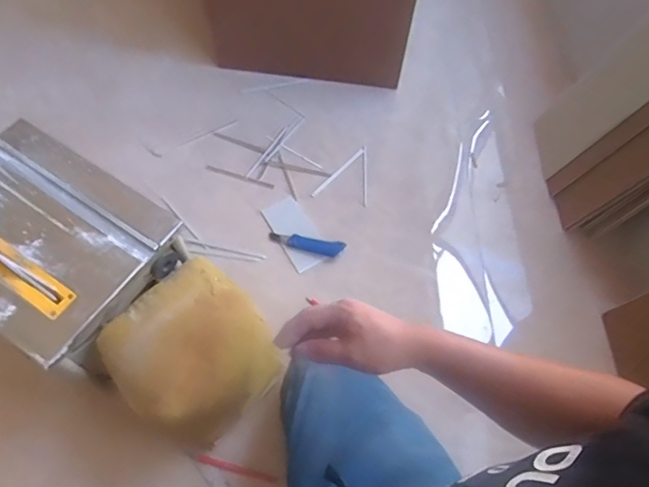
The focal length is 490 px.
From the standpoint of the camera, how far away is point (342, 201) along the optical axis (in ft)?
3.837

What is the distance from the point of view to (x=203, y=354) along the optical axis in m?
0.773

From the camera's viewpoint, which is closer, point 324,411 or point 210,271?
point 324,411

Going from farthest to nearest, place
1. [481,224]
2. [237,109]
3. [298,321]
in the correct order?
[237,109] > [481,224] > [298,321]

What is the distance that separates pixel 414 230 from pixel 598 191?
1.359ft

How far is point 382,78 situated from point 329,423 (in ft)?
3.052

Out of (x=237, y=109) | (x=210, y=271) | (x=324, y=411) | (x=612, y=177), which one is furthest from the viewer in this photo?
(x=237, y=109)

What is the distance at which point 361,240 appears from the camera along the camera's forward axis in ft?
3.745

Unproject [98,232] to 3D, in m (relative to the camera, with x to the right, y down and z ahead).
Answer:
(-0.375, -0.019, 0.803)

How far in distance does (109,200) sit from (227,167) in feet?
1.447

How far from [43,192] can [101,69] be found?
70.6 cm

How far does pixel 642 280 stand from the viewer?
1145 mm

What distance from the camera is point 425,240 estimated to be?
1.179 meters

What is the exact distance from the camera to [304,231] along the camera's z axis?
1133 mm

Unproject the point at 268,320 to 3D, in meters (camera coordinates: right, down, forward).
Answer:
(-0.120, 0.163, 1.038)

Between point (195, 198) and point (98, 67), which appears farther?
point (98, 67)

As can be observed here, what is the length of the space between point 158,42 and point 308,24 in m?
0.478

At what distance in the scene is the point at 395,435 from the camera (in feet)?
2.230

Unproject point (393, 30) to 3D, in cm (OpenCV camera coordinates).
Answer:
(16.1, -50.0, 115.9)

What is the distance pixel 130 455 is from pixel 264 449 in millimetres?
249

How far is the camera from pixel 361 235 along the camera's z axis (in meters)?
1.148

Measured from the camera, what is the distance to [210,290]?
2.740 feet
